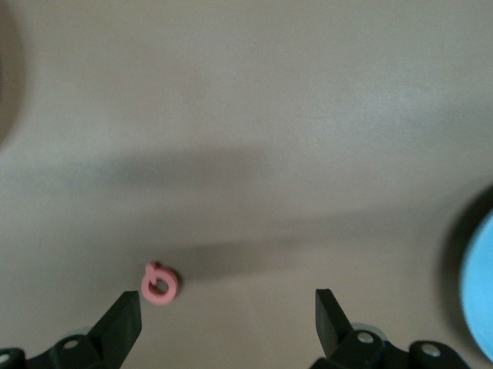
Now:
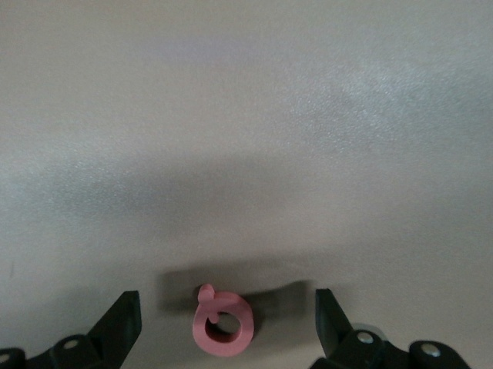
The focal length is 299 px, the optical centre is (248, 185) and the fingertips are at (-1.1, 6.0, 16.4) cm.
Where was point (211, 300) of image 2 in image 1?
[152, 271]
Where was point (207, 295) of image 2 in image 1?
[150, 268]
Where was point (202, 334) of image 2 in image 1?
[147, 290]
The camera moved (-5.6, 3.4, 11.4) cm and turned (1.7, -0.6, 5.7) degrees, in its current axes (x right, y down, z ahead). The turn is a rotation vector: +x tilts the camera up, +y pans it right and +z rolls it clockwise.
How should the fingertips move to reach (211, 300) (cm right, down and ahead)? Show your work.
In image 1: (152, 271)
Lens distortion: small
Corrected for the turn = (152, 271) rotated by (-1.7, 0.6, -5.7) degrees = (164, 289)
Shift in x = 164 − 211 = -47 px
Pixels from centre = 164 − 248 = -84 px
Depth = (focal length × move right − pixels from centre × move ahead) / shift = (299 × (-5.6) − (-84) × 11.4) / (-47) = (-1674.4 − (-957.6)) / (-47) = -716.8 / (-47) = 15.3 cm
Right of the camera = (x − centre x) × depth / focal length = (211 − 248) × 15.3 / 299 = -1.9 cm
Down from the camera = (y − centre y) × depth / focal length = (300 − 185) × 15.3 / 299 = 5.9 cm
From the fingertips = (right, down, depth) − fingertips = (-1.9, 5.9, 15.3) − (-1.1, 6.0, 16.4) = (-0.8, -0.1, -1.1) cm
Between the fingers? yes
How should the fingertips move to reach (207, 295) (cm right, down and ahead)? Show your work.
In image 1: (150, 268)
Lens distortion: small
Corrected for the turn = (150, 268) rotated by (-1.7, 0.6, -5.7) degrees = (162, 287)
Shift in x = 162 − 207 = -45 px
Pixels from centre = 162 − 248 = -86 px
Depth = (focal length × move right − pixels from centre × move ahead) / shift = (299 × (-5.6) − (-86) × 11.4) / (-45) = (-1674.4 − (-980.4)) / (-45) = -694 / (-45) = 15.4 cm
Right of the camera = (x − centre x) × depth / focal length = (207 − 248) × 15.4 / 299 = -2.1 cm
Down from the camera = (y − centre y) × depth / focal length = (295 − 185) × 15.4 / 299 = 5.7 cm
From the fingertips = (right, down, depth) − fingertips = (-2.1, 5.7, 15.4) − (-1.1, 6.0, 16.4) = (-1.0, -0.3, -1.0) cm
Between the fingers? yes
